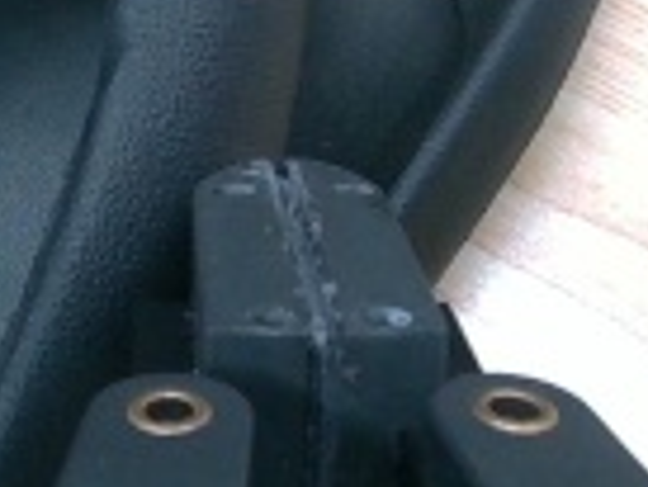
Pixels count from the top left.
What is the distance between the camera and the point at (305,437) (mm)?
81mm or so.

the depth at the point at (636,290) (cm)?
Close to 15.3cm.

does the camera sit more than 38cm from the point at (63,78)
nope

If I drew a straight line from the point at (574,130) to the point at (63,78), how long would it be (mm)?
My estimate is 83mm.

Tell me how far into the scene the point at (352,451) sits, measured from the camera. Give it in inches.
3.1in, roughly.

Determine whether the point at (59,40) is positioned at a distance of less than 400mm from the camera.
yep

